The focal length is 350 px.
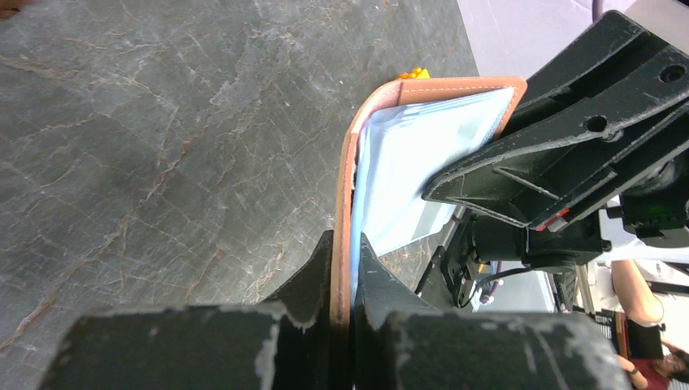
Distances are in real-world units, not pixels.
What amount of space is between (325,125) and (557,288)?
88.1 cm

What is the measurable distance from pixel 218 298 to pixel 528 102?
0.192 m

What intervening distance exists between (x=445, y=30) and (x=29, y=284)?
0.544 meters

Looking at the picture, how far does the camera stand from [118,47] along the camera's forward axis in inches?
6.74

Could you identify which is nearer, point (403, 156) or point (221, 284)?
point (403, 156)

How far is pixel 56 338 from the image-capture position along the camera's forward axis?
5.59 inches

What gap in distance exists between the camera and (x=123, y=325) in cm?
3.4

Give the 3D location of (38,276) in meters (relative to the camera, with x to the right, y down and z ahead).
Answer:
(-0.125, 0.032, 0.140)

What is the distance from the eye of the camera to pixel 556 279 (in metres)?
0.891

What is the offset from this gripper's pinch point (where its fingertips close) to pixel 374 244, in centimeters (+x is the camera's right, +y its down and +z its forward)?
(1.4, 0.4, 1.9)

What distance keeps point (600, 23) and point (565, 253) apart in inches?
11.23

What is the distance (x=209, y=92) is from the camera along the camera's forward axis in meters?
0.207

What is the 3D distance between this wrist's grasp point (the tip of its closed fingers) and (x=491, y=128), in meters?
0.081

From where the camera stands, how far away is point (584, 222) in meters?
0.383

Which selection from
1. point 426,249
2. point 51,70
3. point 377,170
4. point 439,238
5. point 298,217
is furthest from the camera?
point 439,238

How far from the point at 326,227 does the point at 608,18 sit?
208 mm

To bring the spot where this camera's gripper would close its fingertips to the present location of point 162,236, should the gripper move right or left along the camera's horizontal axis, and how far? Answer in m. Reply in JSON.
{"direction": "left", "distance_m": 0.094}

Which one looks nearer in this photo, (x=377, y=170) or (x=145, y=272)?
(x=377, y=170)

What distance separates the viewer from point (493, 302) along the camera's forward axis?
0.543m

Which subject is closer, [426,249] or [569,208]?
[569,208]

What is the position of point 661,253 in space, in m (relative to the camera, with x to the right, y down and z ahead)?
(0.324, 0.060, 0.361)

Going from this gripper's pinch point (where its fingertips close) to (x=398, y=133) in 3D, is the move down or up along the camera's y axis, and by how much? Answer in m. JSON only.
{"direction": "up", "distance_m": 0.040}

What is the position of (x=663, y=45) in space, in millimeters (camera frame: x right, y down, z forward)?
(139, -67, 154)

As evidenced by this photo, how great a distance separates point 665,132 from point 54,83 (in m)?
0.275

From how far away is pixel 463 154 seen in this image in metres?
0.159

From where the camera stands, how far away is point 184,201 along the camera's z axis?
0.619ft

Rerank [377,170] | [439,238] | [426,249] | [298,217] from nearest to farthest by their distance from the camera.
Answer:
1. [377,170]
2. [298,217]
3. [426,249]
4. [439,238]
